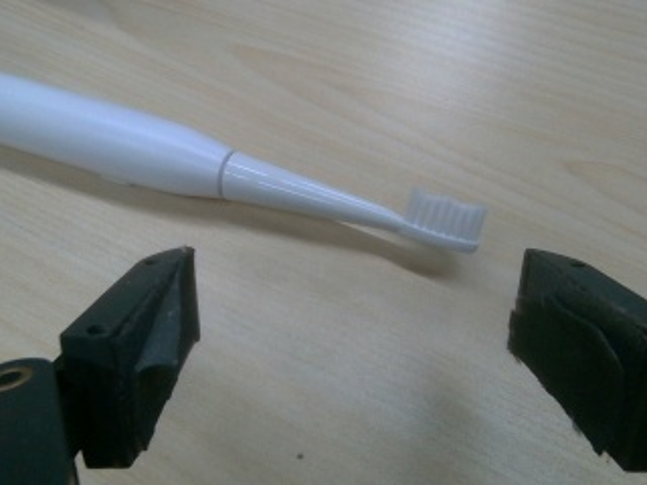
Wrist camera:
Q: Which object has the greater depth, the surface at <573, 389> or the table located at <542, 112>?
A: The table located at <542, 112>
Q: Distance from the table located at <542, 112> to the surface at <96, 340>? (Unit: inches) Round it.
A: Approx. 7 inches
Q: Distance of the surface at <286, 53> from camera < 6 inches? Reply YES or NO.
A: NO
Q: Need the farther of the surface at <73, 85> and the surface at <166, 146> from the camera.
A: The surface at <73, 85>
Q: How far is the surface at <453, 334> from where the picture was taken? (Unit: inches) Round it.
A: Approx. 5 inches
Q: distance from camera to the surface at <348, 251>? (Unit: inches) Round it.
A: Approx. 6 inches
